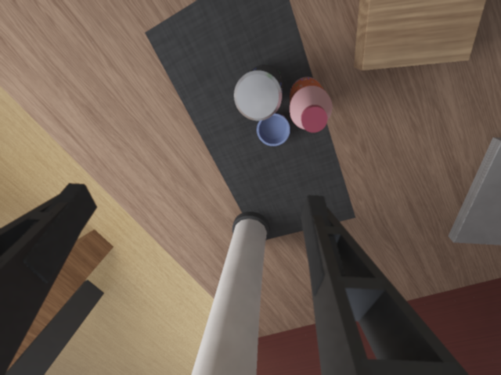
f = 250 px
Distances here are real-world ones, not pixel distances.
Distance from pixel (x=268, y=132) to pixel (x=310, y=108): 20.1 centimetres
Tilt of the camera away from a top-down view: 31 degrees
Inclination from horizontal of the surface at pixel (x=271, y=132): 0 degrees
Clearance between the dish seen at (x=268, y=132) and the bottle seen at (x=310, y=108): 2.2 centimetres
